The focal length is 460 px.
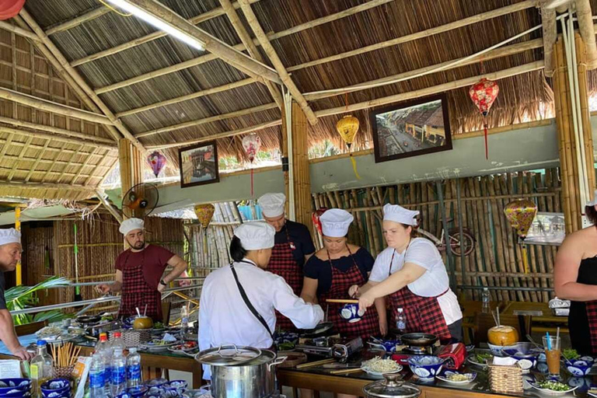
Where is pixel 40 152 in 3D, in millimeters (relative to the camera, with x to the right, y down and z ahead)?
(-3881, -697, 7000)

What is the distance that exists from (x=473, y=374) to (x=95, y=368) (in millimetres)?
1684

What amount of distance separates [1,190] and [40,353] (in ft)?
19.0

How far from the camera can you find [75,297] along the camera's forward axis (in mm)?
9789

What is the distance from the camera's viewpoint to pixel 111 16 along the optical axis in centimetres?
568

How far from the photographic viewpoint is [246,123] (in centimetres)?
648

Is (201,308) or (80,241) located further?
(80,241)

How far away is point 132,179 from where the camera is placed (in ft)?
23.5

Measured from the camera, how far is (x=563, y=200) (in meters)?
4.09

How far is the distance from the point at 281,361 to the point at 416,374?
65cm

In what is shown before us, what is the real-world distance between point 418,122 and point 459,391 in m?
3.63

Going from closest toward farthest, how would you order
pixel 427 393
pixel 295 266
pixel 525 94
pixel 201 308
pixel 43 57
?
pixel 427 393 < pixel 201 308 < pixel 295 266 < pixel 525 94 < pixel 43 57

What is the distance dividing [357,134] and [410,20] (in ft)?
5.38

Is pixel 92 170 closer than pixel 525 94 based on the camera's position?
No

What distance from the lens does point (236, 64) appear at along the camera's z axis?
4.80 m

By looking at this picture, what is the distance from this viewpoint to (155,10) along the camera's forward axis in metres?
3.81

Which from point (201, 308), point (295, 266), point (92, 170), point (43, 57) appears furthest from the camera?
point (92, 170)

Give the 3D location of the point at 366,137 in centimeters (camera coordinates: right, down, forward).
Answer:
(88, -79, 601)

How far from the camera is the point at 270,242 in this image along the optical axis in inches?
97.3

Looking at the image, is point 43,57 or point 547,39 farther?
point 43,57

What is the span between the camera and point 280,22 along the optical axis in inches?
202

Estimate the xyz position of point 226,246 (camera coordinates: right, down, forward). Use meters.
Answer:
(-1.47, 0.96, 9.50)

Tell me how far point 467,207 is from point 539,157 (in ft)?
6.77
